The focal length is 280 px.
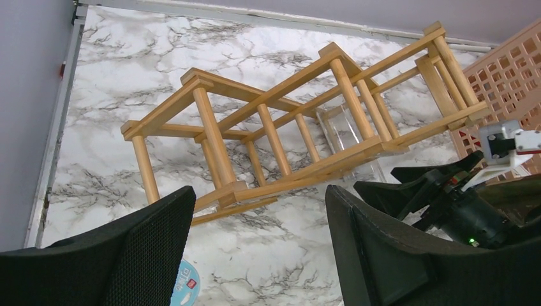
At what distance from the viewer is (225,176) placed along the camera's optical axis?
0.776ft

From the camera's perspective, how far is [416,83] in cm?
61.7

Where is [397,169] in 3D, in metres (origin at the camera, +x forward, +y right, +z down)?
(0.426, 0.193, 0.020)

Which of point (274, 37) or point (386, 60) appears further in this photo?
point (274, 37)

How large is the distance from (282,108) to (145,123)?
193 millimetres

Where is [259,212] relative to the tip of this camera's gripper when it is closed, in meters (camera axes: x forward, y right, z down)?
(0.322, -0.015, 0.077)

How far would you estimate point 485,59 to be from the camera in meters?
0.50

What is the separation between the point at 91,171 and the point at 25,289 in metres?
0.46

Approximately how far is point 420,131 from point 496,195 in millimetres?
218

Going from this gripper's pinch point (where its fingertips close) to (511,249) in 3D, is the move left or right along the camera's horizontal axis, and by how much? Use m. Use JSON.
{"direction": "right", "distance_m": 0.043}

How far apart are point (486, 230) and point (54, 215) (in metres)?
0.56

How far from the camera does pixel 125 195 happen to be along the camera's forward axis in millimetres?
437

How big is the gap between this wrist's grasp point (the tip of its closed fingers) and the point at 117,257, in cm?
8.4

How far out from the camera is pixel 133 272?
81mm

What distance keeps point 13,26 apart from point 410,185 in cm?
58.1

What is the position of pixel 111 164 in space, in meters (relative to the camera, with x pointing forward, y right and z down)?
(0.446, -0.262, 0.013)

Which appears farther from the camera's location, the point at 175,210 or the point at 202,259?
the point at 202,259

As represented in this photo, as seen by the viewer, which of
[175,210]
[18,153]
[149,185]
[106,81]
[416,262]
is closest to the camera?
[416,262]

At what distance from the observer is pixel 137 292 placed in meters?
0.08

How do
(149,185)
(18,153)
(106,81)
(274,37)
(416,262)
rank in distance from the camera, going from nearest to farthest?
(416,262) < (149,185) < (18,153) < (106,81) < (274,37)

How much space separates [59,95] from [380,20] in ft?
2.20

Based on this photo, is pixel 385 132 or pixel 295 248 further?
pixel 295 248

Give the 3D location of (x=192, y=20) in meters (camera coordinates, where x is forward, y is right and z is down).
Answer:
(0.551, -0.161, -0.273)

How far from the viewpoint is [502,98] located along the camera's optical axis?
0.48 meters

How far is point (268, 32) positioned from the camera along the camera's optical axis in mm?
579

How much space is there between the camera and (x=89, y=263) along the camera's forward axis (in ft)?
0.20

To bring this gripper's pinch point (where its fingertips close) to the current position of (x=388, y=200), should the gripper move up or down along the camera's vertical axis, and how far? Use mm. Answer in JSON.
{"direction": "down", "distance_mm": 36}
